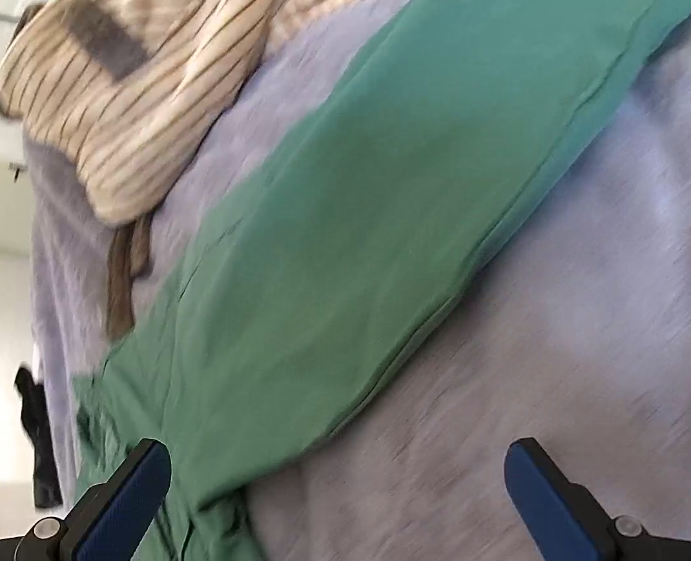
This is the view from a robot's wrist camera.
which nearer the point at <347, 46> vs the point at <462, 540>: point at <462, 540>
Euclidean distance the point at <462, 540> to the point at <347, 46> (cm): 28
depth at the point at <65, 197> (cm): 49
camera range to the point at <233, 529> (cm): 19
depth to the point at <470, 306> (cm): 15
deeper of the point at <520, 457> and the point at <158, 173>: point at <158, 173>
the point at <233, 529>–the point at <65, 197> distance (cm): 54
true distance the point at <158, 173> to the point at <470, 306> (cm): 36
